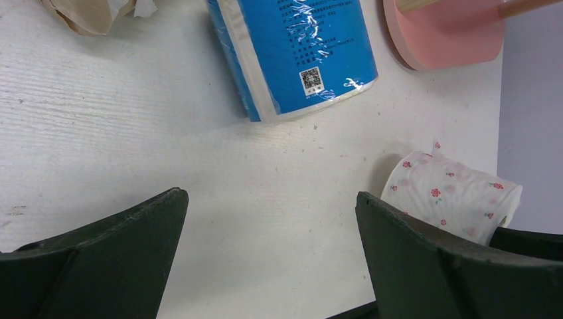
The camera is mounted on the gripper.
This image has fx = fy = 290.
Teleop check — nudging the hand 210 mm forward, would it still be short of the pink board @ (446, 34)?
Yep.

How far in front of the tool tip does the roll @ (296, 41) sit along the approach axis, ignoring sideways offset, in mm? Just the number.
89

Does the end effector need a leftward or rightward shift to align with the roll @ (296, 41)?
right

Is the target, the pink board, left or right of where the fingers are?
right

